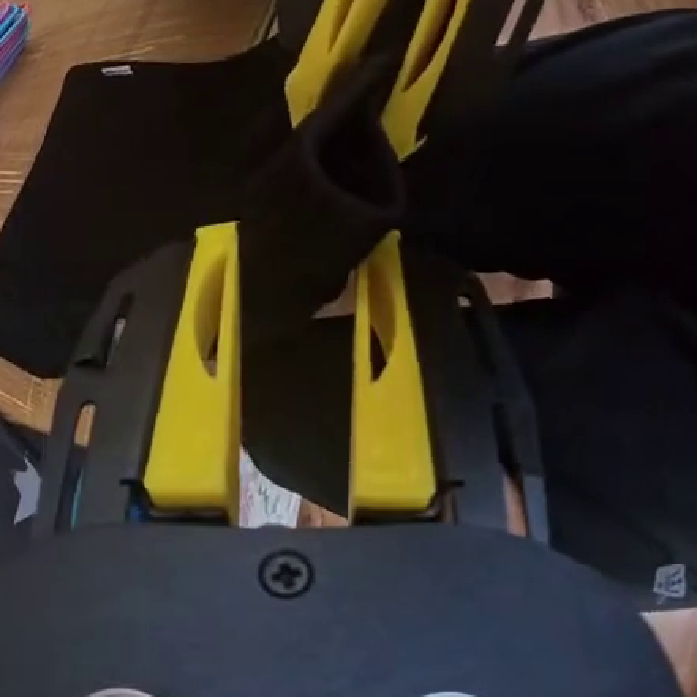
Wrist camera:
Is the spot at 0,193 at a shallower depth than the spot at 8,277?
No.
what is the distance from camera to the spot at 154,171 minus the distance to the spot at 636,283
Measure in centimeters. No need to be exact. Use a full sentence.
Depth-wise, the spot at 154,171 exceeds the spot at 636,283 by 6 cm.
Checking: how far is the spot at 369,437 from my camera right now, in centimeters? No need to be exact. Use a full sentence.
From the viewpoint of this photo, the spot at 369,437 is 8 cm away.
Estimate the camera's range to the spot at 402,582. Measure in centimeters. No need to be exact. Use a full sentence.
The camera is separated from the spot at 402,582 by 6 cm.
